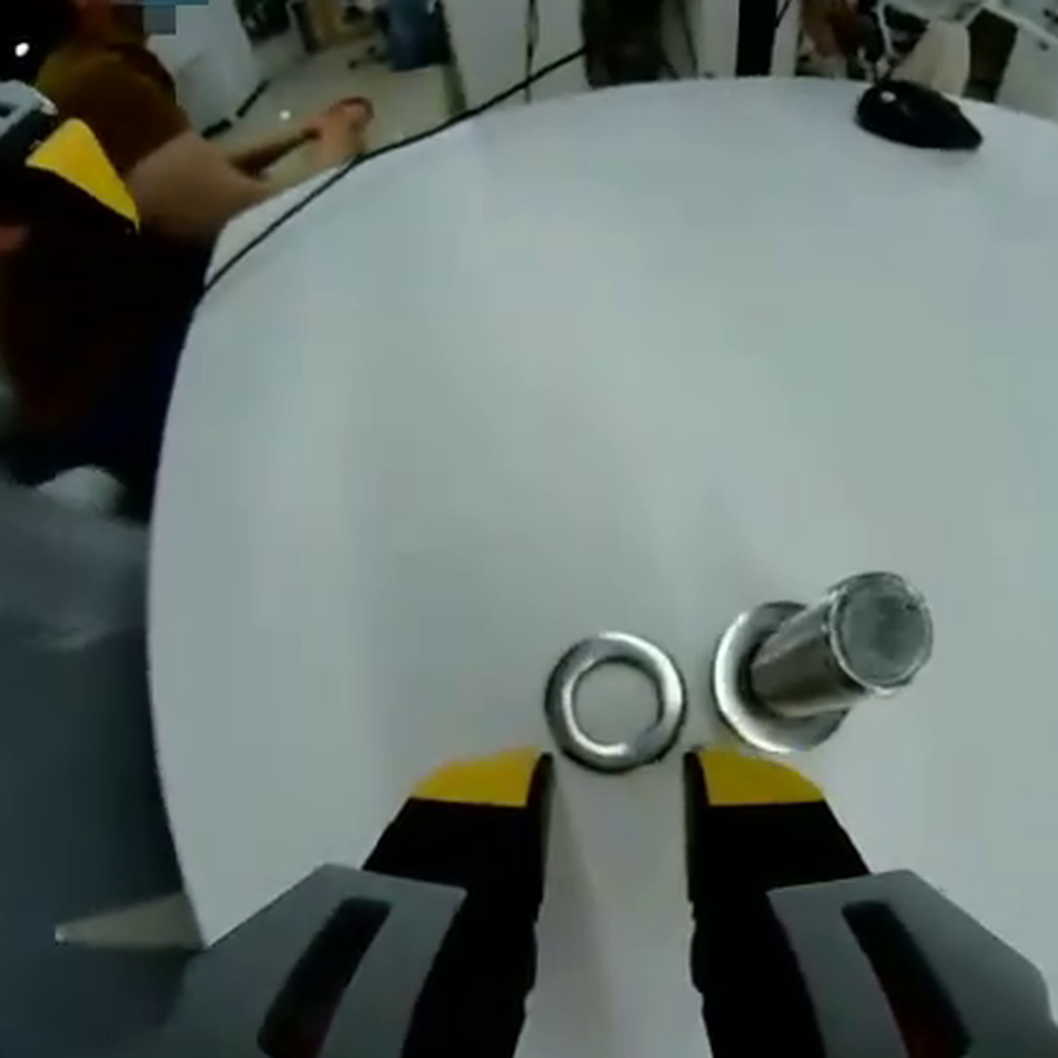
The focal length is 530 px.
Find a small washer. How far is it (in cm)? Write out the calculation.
Position in the image: (614, 647)
Edges: (546, 703), (684, 703)
Size in pixels = 684 - 546 = 138 px
Physical size ≈ 3.5 cm
Distance from the camera = focal length × physical size / size in pixels = 530 × 3.5 / 138 = 13.4 cm
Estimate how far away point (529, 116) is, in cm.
26.2
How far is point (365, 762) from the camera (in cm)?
12.7
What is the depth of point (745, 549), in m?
0.144
